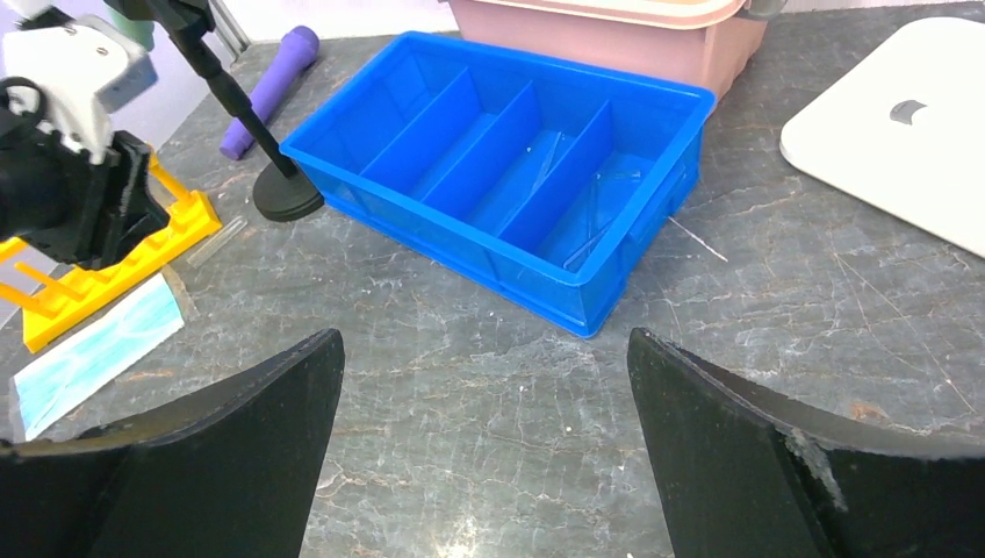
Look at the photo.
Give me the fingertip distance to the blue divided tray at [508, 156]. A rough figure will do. About 37 cm from the blue divided tray at [508, 156].
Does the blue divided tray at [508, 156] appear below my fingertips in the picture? No.
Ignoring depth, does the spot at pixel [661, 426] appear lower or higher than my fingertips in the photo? In the photo, the spot at pixel [661, 426] appears lower than the fingertips.
